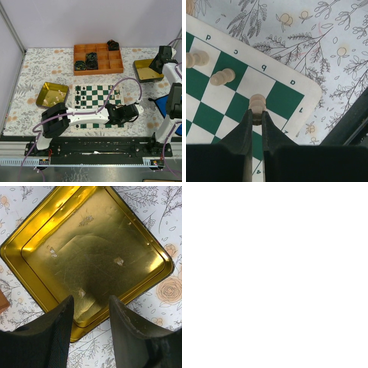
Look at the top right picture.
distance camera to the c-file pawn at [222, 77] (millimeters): 168
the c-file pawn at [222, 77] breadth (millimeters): 15
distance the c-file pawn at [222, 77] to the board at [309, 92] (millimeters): 98
